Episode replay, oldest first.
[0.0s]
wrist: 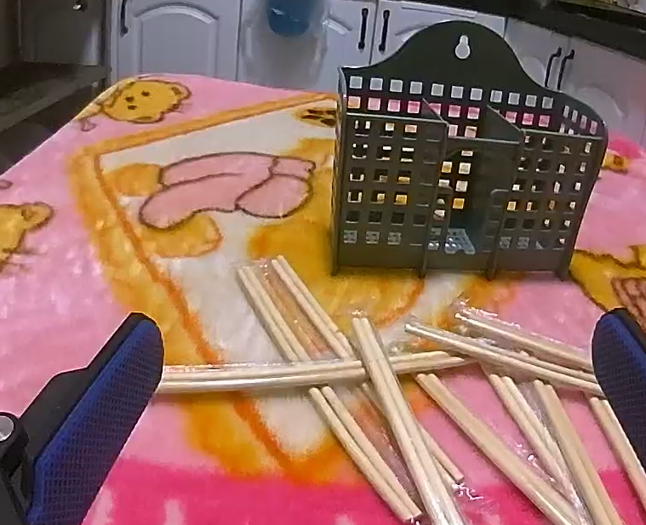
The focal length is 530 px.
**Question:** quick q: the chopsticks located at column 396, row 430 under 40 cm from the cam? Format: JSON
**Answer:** {"value": true}

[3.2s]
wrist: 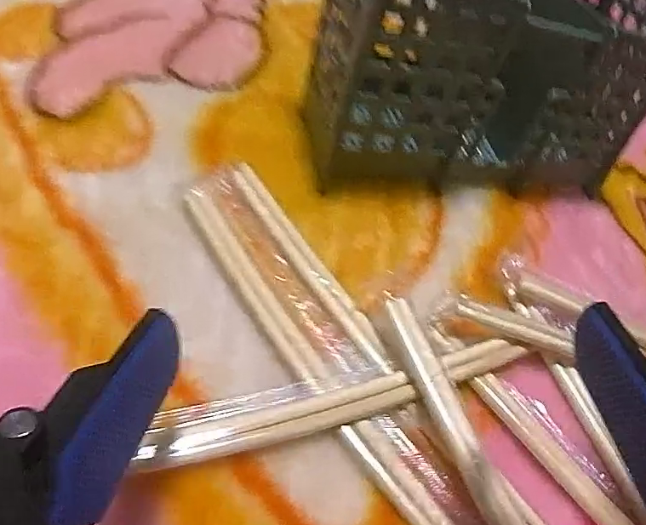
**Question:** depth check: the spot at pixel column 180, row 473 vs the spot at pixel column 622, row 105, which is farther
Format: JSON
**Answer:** {"value": "spot at pixel column 622, row 105"}

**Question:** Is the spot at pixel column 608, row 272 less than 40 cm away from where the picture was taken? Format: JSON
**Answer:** {"value": true}

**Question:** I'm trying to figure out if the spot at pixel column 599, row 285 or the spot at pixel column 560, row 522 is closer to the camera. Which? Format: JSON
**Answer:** {"value": "spot at pixel column 560, row 522"}

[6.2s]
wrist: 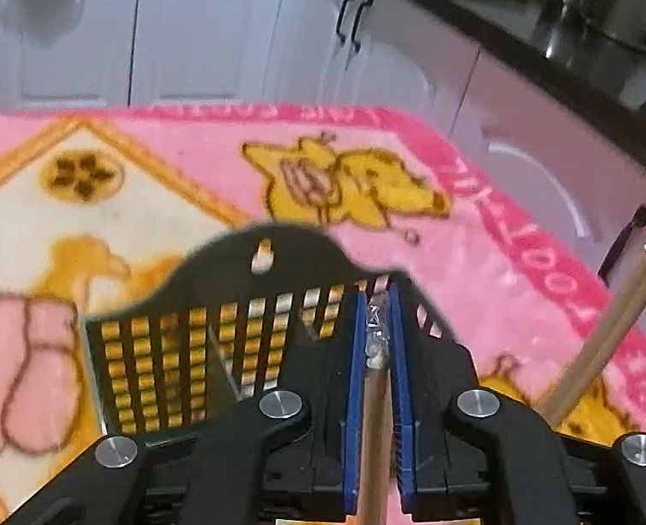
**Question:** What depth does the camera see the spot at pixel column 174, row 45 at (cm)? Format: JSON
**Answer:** {"value_cm": 131.7}

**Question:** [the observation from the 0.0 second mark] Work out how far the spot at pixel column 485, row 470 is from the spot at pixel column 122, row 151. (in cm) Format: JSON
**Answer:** {"value_cm": 43.9}

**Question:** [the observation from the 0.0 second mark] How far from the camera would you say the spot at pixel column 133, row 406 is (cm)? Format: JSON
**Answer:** {"value_cm": 9.9}

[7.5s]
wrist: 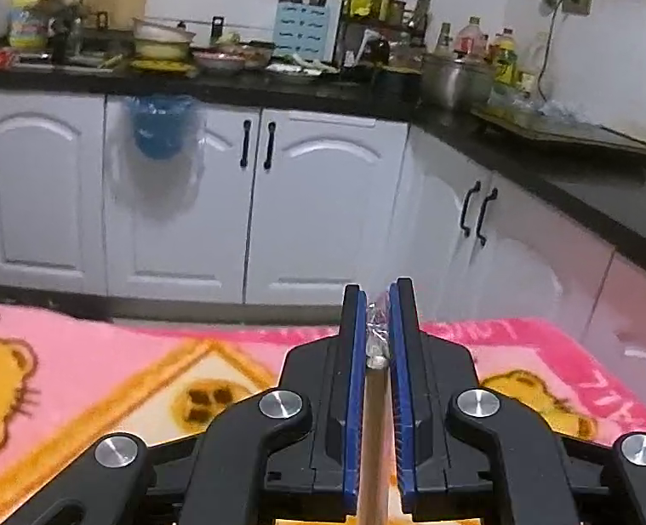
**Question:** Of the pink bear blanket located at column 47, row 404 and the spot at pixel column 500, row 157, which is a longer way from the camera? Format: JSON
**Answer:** {"value": "spot at pixel column 500, row 157"}

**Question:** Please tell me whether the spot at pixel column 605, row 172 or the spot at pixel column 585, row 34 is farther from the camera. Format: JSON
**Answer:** {"value": "spot at pixel column 585, row 34"}

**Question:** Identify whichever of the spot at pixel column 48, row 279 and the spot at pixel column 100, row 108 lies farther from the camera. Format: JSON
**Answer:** {"value": "spot at pixel column 48, row 279"}

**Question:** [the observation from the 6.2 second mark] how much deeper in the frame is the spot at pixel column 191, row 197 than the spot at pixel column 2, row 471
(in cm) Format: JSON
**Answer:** {"value_cm": 23.6}

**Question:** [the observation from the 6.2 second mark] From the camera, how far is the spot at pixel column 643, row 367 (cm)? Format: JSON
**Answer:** {"value_cm": 43.0}

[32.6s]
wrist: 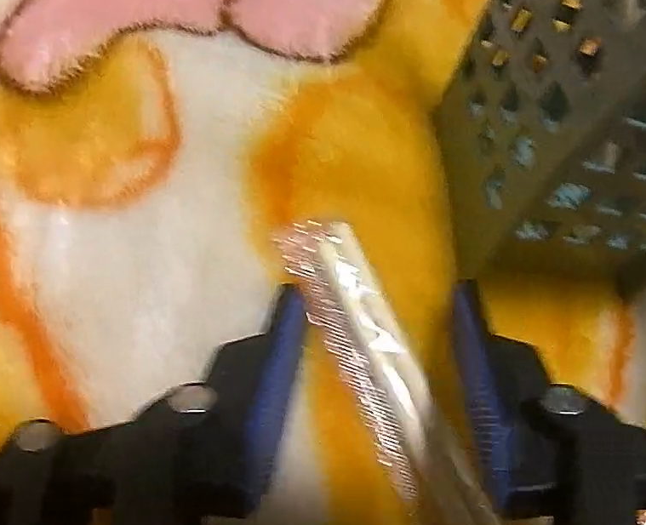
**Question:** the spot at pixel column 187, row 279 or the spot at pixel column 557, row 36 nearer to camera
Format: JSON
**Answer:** {"value": "spot at pixel column 557, row 36"}

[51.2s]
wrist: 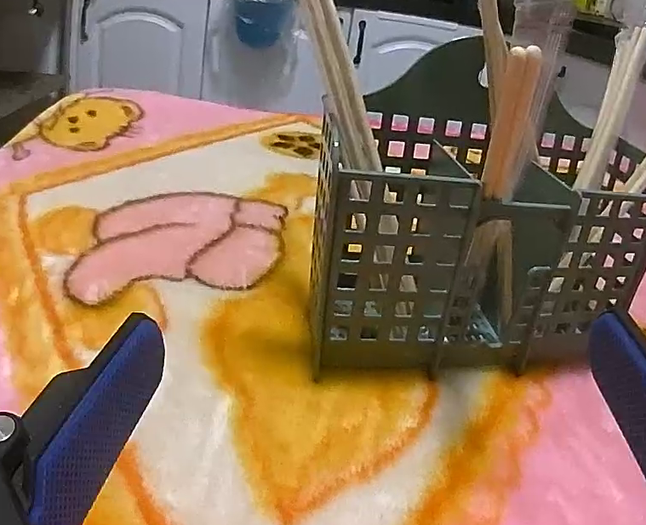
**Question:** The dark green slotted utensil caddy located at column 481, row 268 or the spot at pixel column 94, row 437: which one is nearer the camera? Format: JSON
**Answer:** {"value": "spot at pixel column 94, row 437"}

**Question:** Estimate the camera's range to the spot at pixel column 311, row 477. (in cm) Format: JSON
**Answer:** {"value_cm": 19.9}

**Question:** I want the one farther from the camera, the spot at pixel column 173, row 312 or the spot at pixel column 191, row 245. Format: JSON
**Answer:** {"value": "spot at pixel column 191, row 245"}

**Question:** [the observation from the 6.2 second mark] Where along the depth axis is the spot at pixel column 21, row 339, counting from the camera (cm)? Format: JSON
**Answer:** {"value_cm": 32.9}

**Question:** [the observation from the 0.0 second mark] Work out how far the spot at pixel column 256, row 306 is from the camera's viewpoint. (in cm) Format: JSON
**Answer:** {"value_cm": 30.2}

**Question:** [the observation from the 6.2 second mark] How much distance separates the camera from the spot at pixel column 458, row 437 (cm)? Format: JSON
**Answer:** {"value_cm": 7.7}

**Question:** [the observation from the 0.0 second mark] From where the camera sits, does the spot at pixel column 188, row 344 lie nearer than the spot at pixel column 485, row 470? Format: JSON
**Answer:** {"value": false}

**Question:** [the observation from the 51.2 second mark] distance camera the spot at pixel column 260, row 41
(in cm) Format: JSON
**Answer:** {"value_cm": 130.4}

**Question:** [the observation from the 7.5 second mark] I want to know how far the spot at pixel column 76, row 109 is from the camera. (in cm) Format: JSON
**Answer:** {"value_cm": 118.8}

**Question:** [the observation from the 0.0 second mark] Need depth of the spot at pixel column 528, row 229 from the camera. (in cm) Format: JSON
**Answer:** {"value_cm": 33.7}

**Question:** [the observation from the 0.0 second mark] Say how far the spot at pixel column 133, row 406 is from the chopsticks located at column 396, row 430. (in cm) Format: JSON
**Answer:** {"value_cm": 14.4}

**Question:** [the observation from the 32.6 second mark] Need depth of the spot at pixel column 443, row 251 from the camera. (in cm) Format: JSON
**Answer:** {"value_cm": 13.7}

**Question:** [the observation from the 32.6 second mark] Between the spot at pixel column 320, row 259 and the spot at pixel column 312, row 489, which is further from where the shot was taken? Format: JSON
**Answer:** {"value": "spot at pixel column 320, row 259"}

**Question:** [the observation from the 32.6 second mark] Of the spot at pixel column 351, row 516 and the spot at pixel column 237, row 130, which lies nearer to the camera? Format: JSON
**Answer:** {"value": "spot at pixel column 351, row 516"}

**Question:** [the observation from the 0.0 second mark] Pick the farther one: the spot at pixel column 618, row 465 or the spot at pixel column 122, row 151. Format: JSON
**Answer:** {"value": "spot at pixel column 122, row 151"}

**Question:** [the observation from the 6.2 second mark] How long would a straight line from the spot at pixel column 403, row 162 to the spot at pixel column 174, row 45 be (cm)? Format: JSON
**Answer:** {"value_cm": 97.1}

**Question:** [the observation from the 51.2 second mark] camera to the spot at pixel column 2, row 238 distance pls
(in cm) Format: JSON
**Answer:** {"value_cm": 31.5}

